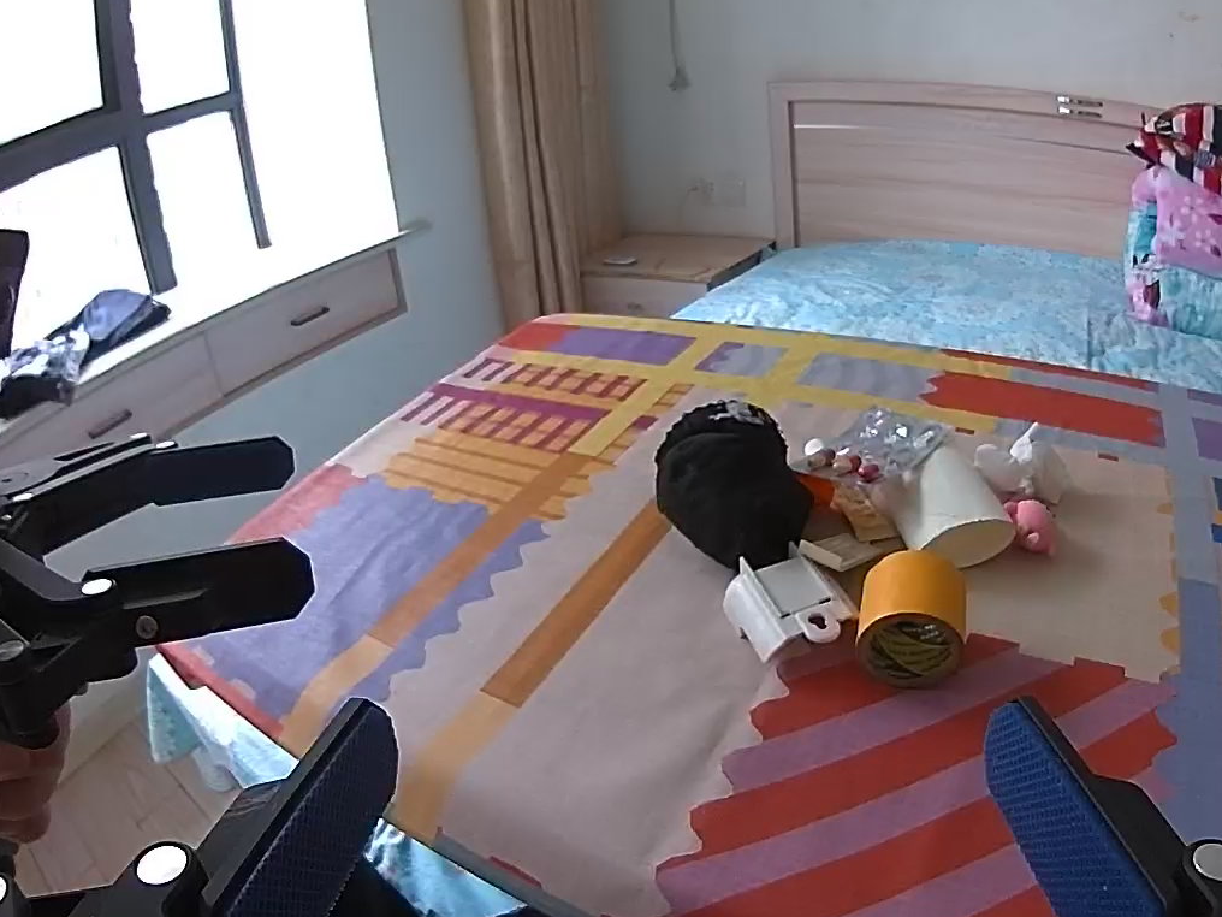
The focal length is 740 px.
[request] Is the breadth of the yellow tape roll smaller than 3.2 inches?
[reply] Yes.
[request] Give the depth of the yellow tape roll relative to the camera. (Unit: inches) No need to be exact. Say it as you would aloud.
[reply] Twelve inches.
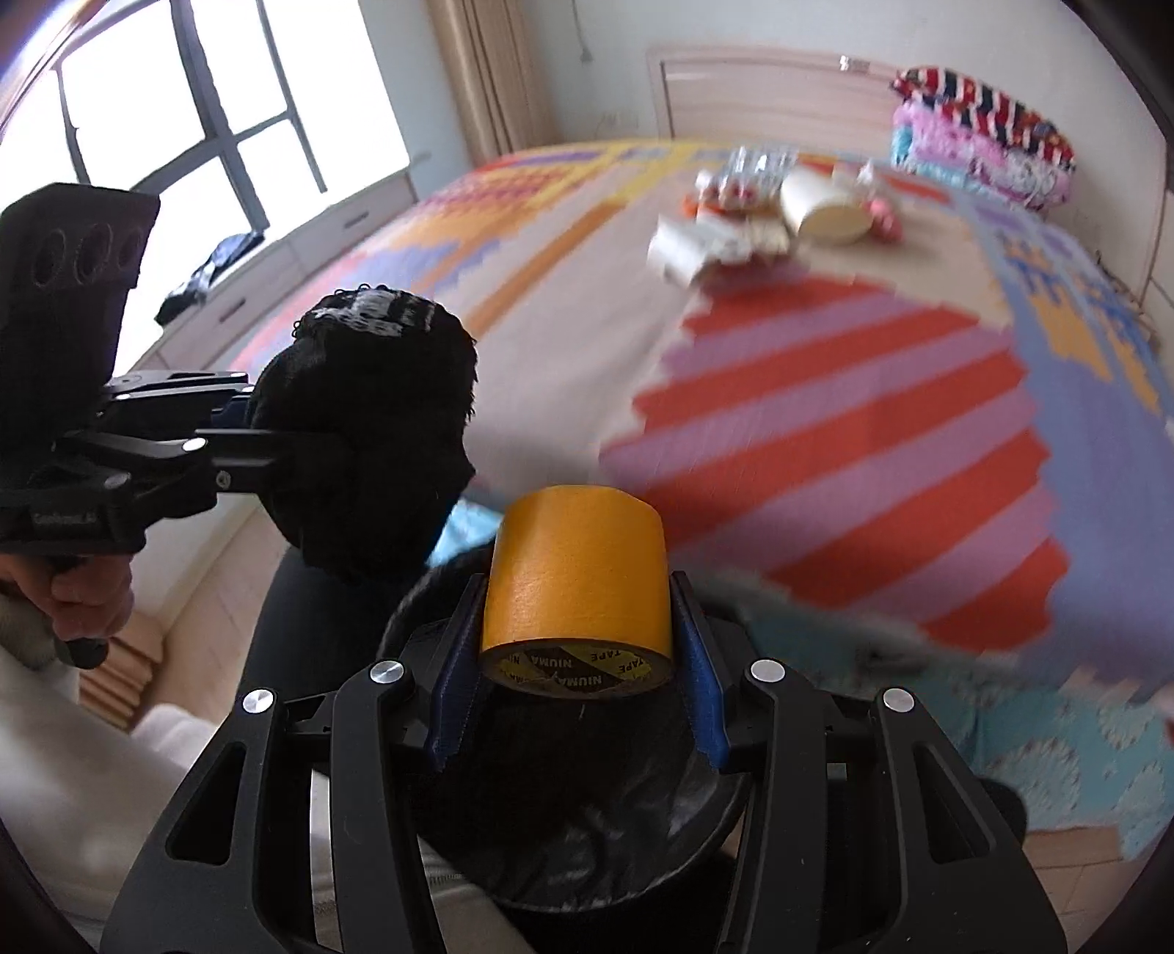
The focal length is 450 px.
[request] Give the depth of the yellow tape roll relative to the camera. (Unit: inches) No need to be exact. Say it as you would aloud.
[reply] Four inches.
